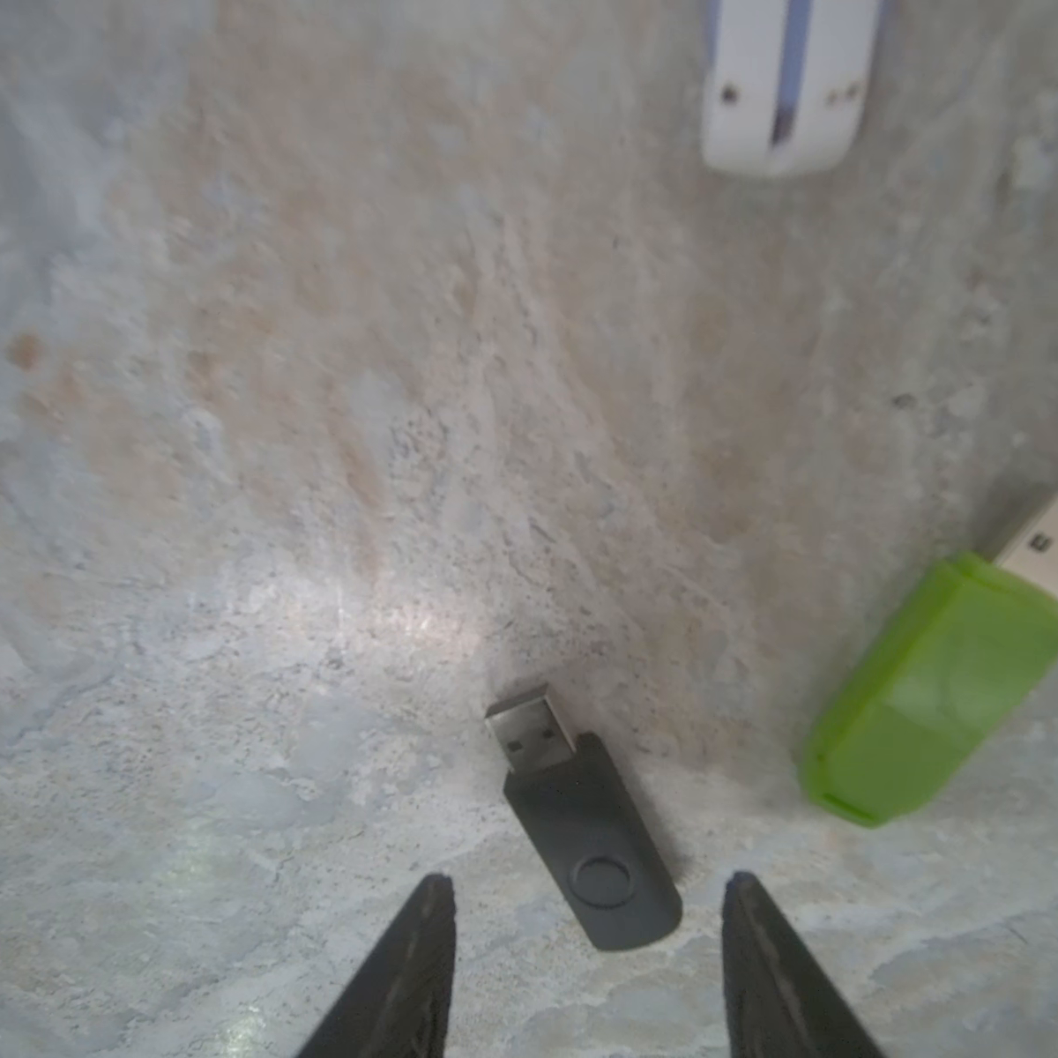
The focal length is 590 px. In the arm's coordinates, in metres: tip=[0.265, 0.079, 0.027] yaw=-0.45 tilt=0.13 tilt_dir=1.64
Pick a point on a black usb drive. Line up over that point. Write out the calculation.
Black usb drive: at (594, 846)
Spot straight below the gripper: (595, 836)
Error right in the picture ≈ 0.000 m
Error up in the picture ≈ -0.002 m
Picture right, in the arm's axes = (cos(yaw), sin(yaw)) = (cos(-0.45), sin(-0.45)) = (0.900, -0.435)
Picture up, in the arm's axes = (-sin(yaw), cos(yaw)) = (0.435, 0.900)
Move = error right × picture right + error up × picture up = 0.000 × (0.900, -0.435) + (-0.002) × (0.435, 0.900) = (-0.001, -0.002) m
Target = tip + move = (0.265, 0.079) + (-0.001, -0.002) = (0.264, 0.077) m
Length of the move = √((-0.001)² + (-0.002)²) = 0.002 m
Lined up before the move (within 0.02 m)? 0.002 < 0.02, so yes
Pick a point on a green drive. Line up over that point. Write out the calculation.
Green drive: at (938, 696)
Spot straight below the gripper: (595, 836)
Error right in the picture ≈ 0.051 m
Error up in the picture ≈ 0.032 m
Picture right, in the arm's axes = (cos(yaw), sin(yaw)) = (cos(-0.45), sin(-0.45)) = (0.900, -0.435)
Picture up, in the arm's axes = (-sin(yaw), cos(yaw)) = (0.435, 0.900)
Move = error right × picture right + error up × picture up = 0.051 × (0.900, -0.435) + 0.032 × (0.435, 0.900) = (0.060, 0.007) m
Target = tip + move = (0.265, 0.079) + (0.060, 0.007) = (0.325, 0.086) m
Length of the move = √(0.060² + 0.007²) = 0.060 m
Lined up before the move (within 0.02 m)? 0.060 ≥ 0.02, so no
